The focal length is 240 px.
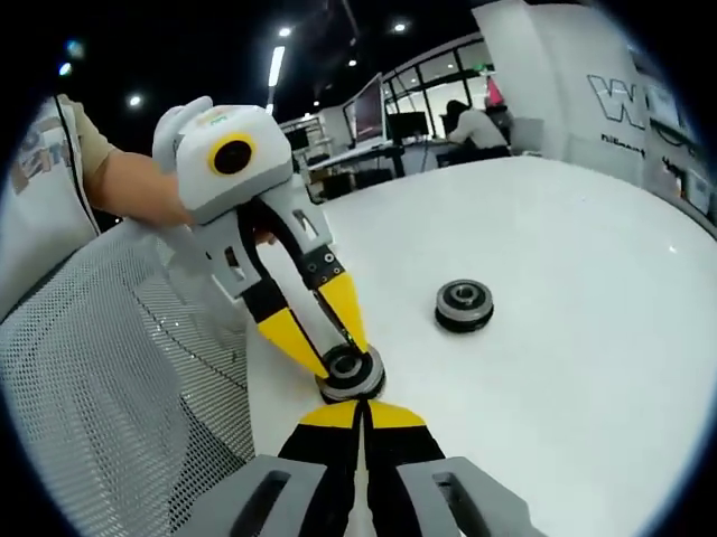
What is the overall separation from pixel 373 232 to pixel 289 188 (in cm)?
21.7

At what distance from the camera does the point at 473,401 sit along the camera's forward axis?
0.363ft

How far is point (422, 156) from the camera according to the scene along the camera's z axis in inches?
72.43

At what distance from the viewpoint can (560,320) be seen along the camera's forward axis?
0.130 m

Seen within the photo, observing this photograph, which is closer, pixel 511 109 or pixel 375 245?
pixel 375 245

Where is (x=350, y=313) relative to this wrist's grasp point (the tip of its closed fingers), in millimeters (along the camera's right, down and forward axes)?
(-10, -45, 9)

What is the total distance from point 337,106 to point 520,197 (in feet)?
16.075

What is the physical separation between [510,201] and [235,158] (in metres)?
0.407

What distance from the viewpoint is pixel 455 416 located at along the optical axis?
107 millimetres

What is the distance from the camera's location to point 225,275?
4.75 inches

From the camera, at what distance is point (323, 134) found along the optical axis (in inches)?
153.86

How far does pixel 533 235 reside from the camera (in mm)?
232

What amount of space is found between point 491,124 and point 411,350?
218.7 cm

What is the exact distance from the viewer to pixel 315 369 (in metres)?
0.125

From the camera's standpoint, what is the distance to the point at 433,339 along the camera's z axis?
156 mm

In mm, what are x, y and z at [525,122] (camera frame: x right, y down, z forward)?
(1531, -1512, 1416)

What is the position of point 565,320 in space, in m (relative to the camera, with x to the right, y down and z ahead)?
(0.153, 0.027, 0.128)

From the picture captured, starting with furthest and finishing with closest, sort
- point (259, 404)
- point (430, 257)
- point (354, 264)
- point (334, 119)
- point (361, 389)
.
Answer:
point (334, 119)
point (354, 264)
point (430, 257)
point (259, 404)
point (361, 389)

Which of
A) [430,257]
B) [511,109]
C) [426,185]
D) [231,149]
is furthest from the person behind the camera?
[511,109]

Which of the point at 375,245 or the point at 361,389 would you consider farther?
the point at 375,245

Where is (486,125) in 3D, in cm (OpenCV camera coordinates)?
(105.0, -133.2, 145.6)

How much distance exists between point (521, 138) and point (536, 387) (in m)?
2.471

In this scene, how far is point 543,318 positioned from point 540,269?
6.9 cm

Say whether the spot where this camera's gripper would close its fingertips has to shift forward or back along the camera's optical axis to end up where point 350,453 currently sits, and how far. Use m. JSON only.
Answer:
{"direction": "back", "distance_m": 0.063}

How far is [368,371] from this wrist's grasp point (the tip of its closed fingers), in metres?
0.013

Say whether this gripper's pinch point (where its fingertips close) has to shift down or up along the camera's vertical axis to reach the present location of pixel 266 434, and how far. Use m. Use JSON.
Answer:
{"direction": "down", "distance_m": 0.034}

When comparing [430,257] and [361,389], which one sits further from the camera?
[430,257]
